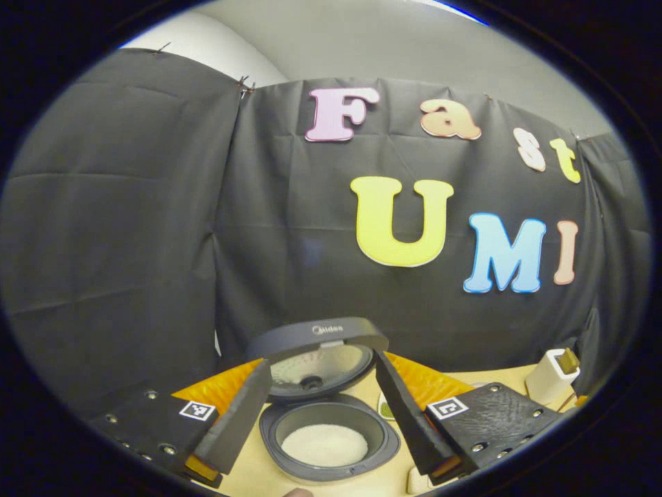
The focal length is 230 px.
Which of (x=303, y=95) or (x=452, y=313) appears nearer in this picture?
(x=452, y=313)

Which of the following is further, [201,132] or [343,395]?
[201,132]

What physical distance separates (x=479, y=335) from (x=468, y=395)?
85.2 cm

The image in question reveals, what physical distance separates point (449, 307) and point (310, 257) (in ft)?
1.82

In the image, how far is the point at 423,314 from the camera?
71.2cm

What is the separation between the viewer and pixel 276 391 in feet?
1.06

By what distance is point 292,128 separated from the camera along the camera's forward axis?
0.81m

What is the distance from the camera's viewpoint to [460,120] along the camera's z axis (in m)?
0.64

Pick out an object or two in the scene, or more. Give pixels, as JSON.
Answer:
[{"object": "cooker", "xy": [329, 442]}, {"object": "toaster", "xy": [552, 377]}]

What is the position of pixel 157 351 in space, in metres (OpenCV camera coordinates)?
(-0.605, 0.404, 0.508)

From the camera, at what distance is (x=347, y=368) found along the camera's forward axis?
36.7cm

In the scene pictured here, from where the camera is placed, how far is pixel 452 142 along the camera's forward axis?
664 millimetres

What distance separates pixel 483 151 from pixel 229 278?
46.41 inches

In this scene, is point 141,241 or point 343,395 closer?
point 343,395

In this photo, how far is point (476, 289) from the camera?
666mm

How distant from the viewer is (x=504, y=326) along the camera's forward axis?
0.63m

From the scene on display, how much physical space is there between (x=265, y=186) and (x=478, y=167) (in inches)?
33.06

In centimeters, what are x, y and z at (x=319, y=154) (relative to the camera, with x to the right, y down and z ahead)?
(-4.1, -41.3, 78.1)
